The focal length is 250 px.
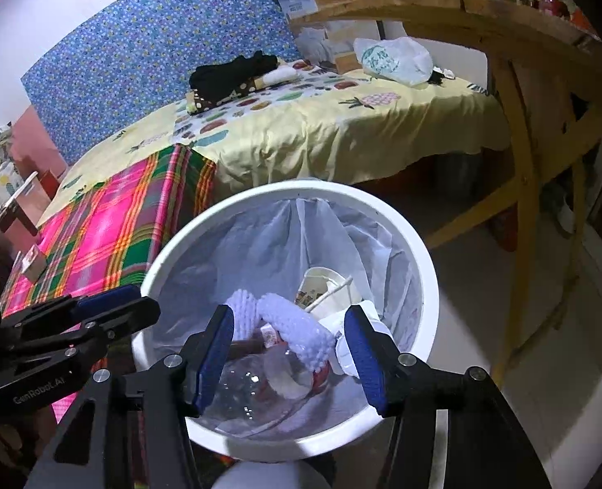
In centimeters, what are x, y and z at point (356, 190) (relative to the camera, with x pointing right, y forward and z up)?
(5.1, 22.4, 4.9)

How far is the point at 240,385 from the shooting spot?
174 millimetres

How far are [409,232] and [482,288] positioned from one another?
0.68m

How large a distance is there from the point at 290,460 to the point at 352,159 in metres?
0.61

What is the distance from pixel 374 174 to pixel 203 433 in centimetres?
66.1

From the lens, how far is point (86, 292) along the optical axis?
214 mm

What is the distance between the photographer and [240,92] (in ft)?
2.96

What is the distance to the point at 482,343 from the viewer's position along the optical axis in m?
0.53

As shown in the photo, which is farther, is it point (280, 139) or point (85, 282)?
point (280, 139)

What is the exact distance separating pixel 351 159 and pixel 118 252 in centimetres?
53.9

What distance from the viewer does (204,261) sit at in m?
0.25

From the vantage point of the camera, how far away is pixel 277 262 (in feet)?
0.93

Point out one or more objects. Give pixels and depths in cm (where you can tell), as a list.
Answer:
- white bin (431, 288): 14.7 cm
- paper cup (324, 284): 27.9 cm
- clear plastic bottle (252, 387)
- white foam net sleeve (293, 330)

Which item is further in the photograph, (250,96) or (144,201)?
(250,96)

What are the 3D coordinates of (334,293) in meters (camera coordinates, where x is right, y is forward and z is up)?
(0.035, 0.255, -0.050)

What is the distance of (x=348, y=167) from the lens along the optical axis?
611 millimetres

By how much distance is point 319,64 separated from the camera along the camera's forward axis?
40.44 inches

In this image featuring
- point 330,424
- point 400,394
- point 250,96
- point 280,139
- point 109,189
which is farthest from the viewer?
point 250,96
